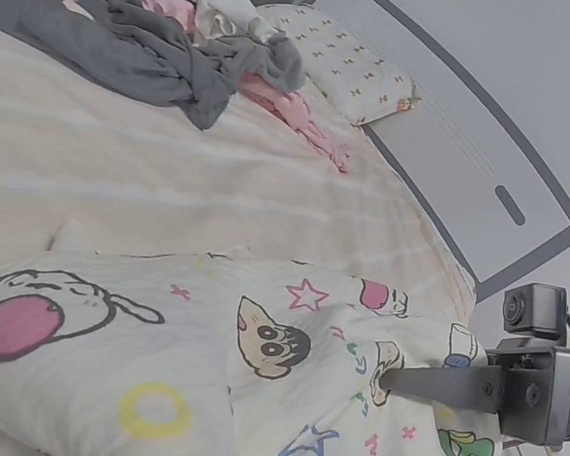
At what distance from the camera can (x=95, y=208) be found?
210 millimetres

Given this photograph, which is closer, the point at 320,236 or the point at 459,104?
the point at 320,236

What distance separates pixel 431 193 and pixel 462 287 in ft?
1.474

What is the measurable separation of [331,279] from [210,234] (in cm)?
11.0

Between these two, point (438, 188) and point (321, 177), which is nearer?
point (321, 177)

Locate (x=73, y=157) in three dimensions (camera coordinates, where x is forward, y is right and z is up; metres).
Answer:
(0.225, -0.144, 0.055)

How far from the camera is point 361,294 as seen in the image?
0.224 m

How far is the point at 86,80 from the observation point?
30.0cm

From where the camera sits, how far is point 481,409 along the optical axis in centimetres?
18.3

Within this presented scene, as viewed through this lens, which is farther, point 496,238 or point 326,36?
point 326,36

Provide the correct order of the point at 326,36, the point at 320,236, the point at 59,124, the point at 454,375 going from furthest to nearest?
the point at 326,36 → the point at 320,236 → the point at 59,124 → the point at 454,375

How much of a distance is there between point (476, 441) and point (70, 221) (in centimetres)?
27.7

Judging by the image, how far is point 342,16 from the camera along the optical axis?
153.3 centimetres

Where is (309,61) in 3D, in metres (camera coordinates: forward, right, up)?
(1.272, 0.105, 0.589)

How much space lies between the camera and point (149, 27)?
1.191 ft

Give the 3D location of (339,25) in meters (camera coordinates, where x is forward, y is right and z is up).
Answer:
(1.498, 0.258, 0.860)

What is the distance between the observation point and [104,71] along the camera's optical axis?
0.307 meters

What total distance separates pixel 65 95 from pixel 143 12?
0.166 m

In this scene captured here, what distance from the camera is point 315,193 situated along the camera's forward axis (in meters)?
0.523

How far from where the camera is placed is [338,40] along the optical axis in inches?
55.52

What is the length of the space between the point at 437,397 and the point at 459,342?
3.7 cm

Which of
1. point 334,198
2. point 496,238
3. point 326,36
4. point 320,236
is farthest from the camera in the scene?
point 326,36

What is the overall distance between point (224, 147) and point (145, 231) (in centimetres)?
19.9
